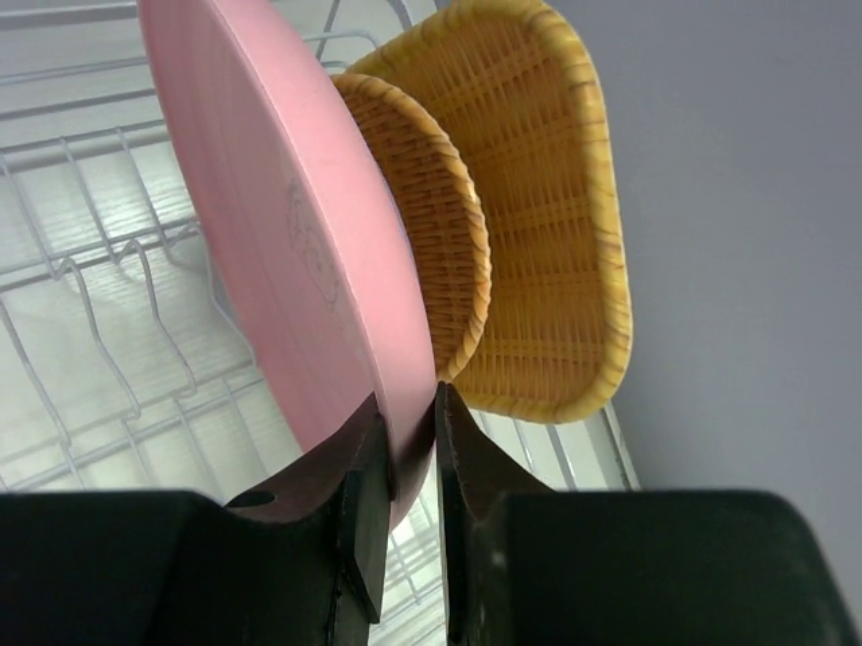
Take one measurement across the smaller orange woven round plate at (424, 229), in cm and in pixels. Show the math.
Real size ≈ 13.2 cm
Edge pixels: (387, 82), (477, 344)
Size in the image = √((477 - 387)² + (344 - 82)²) = 277 px
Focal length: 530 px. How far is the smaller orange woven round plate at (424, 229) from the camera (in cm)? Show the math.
Distance from the camera = focal length × real size / size in the image = 530 × 13.2 / 277 = 25.3 cm
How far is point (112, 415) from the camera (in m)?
0.32
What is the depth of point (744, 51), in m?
0.31
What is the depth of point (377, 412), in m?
0.12
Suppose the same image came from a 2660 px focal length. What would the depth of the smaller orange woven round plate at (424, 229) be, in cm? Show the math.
Distance from the camera = focal length × real size / size in the image = 2660 × 13.2 / 277 = 126.8 cm
